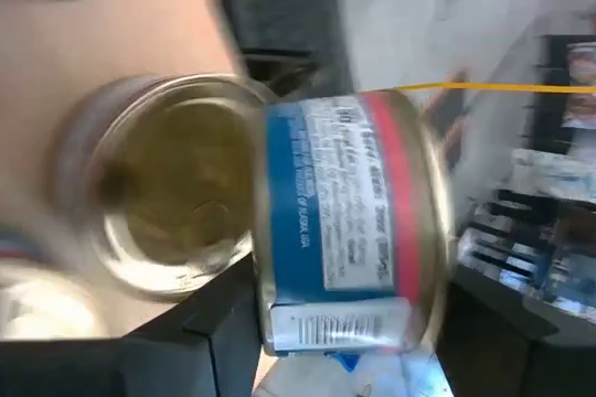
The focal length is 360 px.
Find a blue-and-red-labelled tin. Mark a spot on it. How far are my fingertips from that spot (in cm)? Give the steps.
Where the fingertips would meet: at (341, 260), depth ≈ 10.9 cm
Blue-and-red-labelled tin: at (352, 224), depth ≈ 7.7 cm
Forward = object depth - fingertip depth = 7.7 - 10.9 = -3.2 cm
Right of the fingertips ≈ -0.1 cm
Down from the fingertips ≈ -1.3 cm
Total distance = sqrt(forward^2 + right^2 + down^2) = sqrt((-3.2)^2 + (-0.1)^2 + (-1.3)^2) = 3.5 cm
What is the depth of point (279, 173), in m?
0.079
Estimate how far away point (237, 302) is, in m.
0.073
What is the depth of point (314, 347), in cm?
8.6
